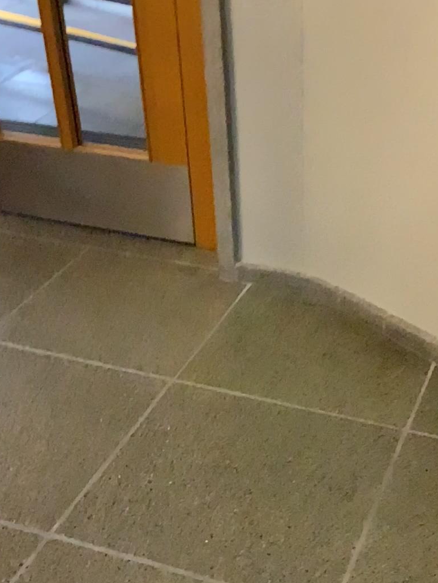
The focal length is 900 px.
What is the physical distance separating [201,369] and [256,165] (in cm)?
70

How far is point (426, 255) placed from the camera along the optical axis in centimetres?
261

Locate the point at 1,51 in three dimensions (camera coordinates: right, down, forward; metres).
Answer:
(-0.97, -1.07, 4.18)

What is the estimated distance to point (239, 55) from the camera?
282cm

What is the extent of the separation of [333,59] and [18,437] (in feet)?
4.62

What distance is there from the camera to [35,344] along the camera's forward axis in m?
2.97

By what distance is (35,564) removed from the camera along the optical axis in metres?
2.12

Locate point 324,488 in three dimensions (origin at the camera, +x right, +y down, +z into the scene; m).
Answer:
(0.27, 0.51, 2.29)

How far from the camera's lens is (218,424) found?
8.35ft

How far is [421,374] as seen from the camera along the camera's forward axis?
2.69 m

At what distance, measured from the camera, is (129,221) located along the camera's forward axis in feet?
11.4

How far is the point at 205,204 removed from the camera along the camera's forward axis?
3.31m

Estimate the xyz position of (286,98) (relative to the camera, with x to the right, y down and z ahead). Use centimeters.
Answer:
(21, -60, 284)

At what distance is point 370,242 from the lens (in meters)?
2.79

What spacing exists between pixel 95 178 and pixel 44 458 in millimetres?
1363
